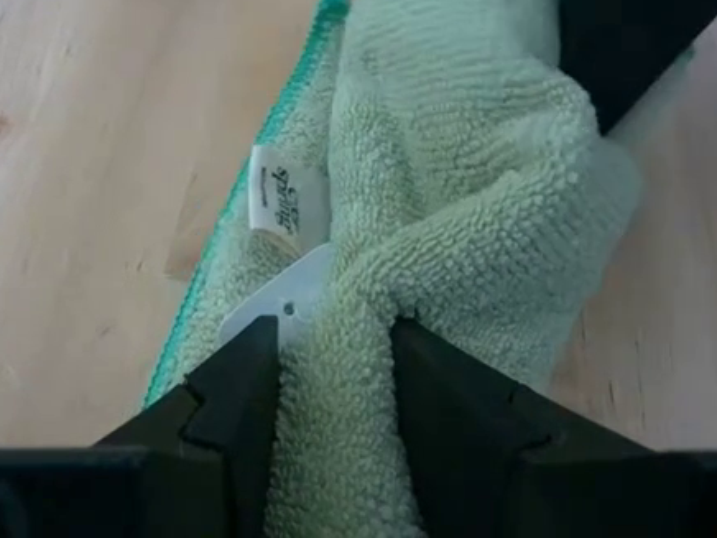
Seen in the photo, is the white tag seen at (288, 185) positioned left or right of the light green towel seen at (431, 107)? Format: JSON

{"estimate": "left"}

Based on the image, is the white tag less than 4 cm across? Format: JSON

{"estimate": true}

